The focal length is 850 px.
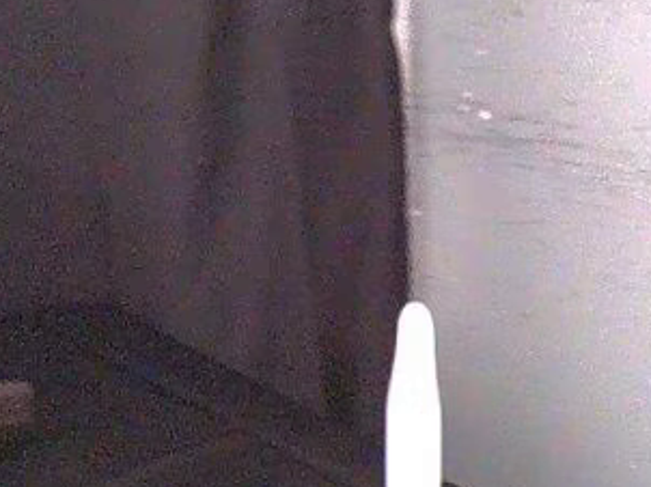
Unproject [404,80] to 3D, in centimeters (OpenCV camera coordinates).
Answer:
(8.1, -16.8, 86.8)

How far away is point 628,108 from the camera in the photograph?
708 mm

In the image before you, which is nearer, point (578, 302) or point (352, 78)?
point (578, 302)

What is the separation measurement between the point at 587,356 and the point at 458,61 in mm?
310

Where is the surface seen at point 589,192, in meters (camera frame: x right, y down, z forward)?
(0.236, -0.046, 0.751)

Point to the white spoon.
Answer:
[412, 425]

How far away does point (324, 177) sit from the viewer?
0.881m

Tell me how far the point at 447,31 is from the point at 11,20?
16.00 inches

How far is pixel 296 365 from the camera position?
3.087 ft

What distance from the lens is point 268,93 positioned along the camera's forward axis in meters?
0.852

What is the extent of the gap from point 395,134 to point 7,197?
0.379m

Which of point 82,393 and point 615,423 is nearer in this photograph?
point 82,393

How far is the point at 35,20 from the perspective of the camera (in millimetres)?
757

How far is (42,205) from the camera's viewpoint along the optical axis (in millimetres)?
816

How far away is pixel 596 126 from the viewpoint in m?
0.734

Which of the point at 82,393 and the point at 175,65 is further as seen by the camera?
the point at 175,65

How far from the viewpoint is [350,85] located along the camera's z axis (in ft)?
2.792

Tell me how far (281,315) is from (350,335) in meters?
0.077
